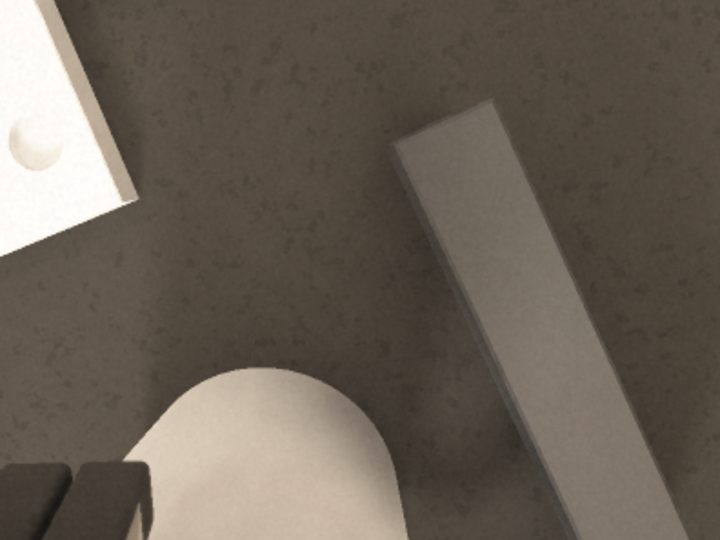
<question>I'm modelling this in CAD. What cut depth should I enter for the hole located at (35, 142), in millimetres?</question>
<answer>Approx. 4 millimeters</answer>
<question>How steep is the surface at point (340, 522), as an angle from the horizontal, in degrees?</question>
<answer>Approx. 88 degrees</answer>
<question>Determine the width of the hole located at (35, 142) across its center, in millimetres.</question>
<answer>Approx. 16 millimeters</answer>
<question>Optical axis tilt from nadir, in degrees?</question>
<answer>Approx. 11 degrees</answer>
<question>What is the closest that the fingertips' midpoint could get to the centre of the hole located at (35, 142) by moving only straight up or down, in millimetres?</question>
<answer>Approx. 69 millimeters</answer>
